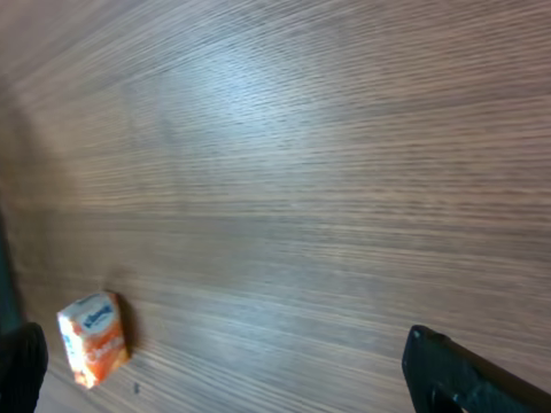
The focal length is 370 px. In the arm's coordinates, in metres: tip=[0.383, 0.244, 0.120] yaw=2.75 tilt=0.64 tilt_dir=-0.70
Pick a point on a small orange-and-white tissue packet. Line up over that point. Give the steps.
Small orange-and-white tissue packet: at (88, 320)
Going straight down, the gripper lands at: (367, 222)
Error right in the image ≈ -0.218 m
Error up in the image ≈ -0.120 m
Image right, in the arm's axes = (cos(yaw), sin(yaw)) = (cos(2.75), sin(2.75)) = (-0.924, 0.382)
Image up, in the arm's axes = (-sin(yaw), cos(yaw)) = (-0.382, -0.924)
Move = error right × image right + error up × image up = -0.218 × (-0.924, 0.382) + (-0.120) × (-0.382, -0.924) = (0.247, 0.028) m
New position = tip + move = (0.383, 0.244) + (0.247, 0.028) = (0.630, 0.272) m
Distance to move = √(0.247² + 0.028²) = 0.249 m
Lined up before moving (within 0.02 m)? 0.249 ≥ 0.02, so no
